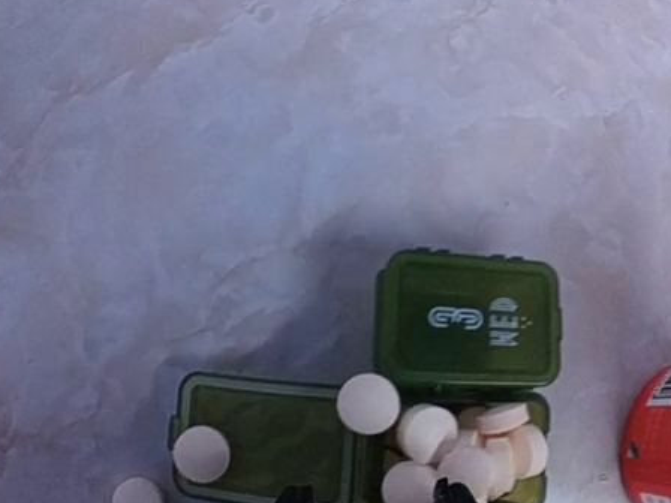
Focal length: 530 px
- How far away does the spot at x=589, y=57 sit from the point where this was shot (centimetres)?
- 16.6 cm
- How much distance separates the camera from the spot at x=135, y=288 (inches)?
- 4.9 in
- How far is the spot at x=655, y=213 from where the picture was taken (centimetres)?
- 15.4 cm
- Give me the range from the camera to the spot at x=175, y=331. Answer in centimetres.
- 12.4 cm
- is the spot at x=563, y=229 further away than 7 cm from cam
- Yes
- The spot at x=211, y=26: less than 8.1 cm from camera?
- No
